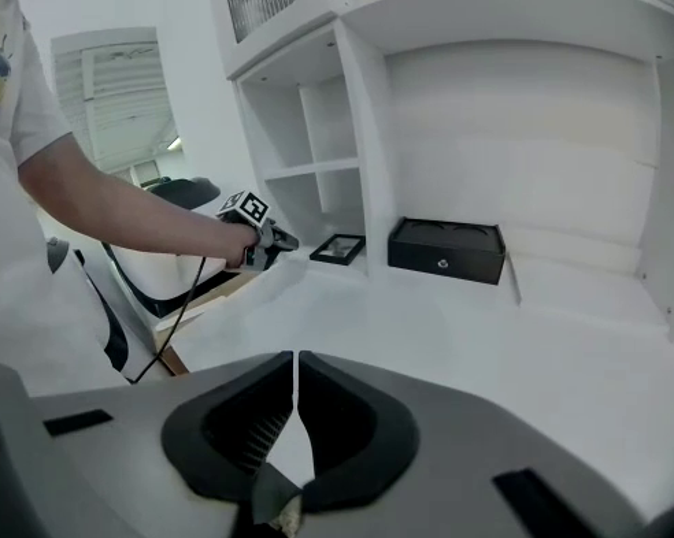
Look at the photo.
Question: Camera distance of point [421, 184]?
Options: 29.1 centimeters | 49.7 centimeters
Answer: 49.7 centimeters

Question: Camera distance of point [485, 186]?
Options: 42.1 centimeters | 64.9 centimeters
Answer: 42.1 centimeters

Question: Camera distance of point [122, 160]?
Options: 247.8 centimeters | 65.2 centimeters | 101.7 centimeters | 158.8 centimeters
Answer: 247.8 centimeters

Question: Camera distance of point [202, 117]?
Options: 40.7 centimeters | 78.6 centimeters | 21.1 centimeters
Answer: 78.6 centimeters

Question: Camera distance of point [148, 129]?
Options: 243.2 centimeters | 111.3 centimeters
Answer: 243.2 centimeters

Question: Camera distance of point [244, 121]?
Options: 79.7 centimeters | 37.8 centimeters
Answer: 37.8 centimeters

